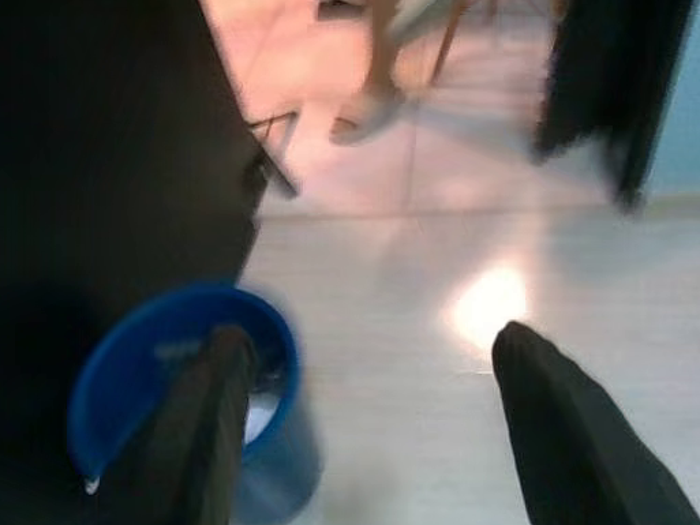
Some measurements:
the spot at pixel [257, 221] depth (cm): 116.3
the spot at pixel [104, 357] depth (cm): 67.6
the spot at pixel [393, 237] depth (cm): 112.0
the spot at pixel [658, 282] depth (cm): 95.4
